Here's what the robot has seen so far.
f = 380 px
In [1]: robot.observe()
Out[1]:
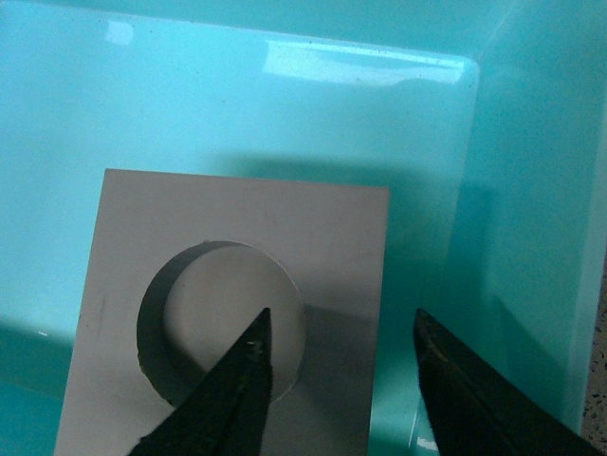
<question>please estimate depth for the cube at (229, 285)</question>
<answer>Approximately 118 mm</answer>
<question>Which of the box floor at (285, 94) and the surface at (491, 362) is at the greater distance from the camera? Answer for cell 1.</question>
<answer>The box floor at (285, 94)</answer>
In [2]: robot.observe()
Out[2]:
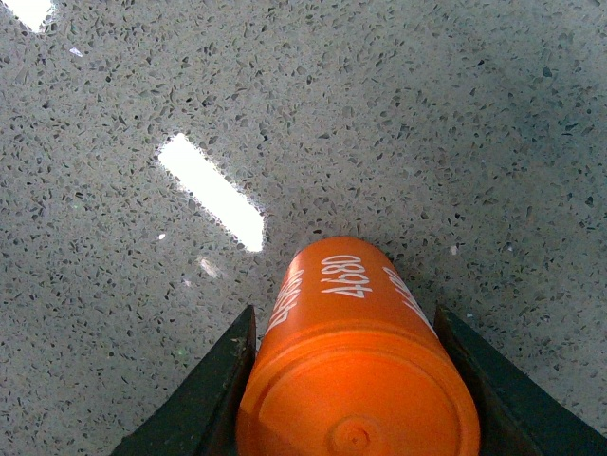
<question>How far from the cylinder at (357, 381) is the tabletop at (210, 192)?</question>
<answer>Approximately 100 mm</answer>
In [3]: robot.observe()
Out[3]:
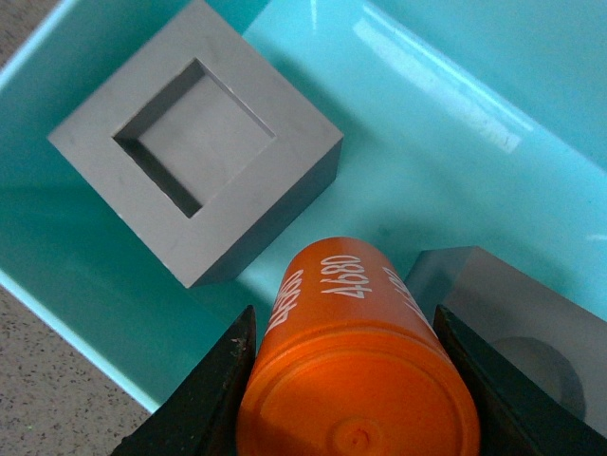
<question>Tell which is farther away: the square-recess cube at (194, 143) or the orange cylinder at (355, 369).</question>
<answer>The square-recess cube</answer>
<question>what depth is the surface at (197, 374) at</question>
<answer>Approximately 72 mm</answer>
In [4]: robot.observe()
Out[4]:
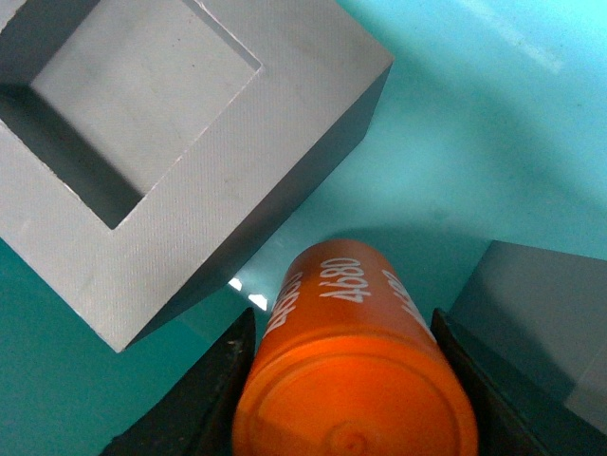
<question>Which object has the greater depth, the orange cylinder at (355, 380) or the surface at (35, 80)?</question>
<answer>The surface at (35, 80)</answer>
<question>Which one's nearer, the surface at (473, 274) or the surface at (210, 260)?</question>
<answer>The surface at (210, 260)</answer>
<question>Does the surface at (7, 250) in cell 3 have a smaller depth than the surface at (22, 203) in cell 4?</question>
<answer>No</answer>
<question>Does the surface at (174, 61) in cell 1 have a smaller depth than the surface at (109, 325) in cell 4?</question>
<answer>No</answer>
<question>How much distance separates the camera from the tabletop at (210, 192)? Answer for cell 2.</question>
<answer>Approximately 145 mm</answer>
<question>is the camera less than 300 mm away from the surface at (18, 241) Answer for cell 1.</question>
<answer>Yes</answer>
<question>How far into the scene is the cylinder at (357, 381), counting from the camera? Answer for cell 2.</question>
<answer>Approximately 67 mm</answer>
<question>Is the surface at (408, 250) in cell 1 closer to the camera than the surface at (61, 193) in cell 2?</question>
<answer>No</answer>
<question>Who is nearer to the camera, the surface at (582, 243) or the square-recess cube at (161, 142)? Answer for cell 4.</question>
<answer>The square-recess cube at (161, 142)</answer>
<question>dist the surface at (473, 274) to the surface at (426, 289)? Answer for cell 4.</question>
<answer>Approximately 20 mm</answer>
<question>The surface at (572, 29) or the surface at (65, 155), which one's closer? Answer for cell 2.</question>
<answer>The surface at (572, 29)</answer>
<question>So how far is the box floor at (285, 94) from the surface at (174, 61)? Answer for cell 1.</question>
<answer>Approximately 70 mm</answer>
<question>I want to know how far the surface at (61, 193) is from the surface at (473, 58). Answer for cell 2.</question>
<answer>Approximately 164 mm</answer>
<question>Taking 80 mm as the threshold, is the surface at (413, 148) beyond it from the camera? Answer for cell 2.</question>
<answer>Yes</answer>
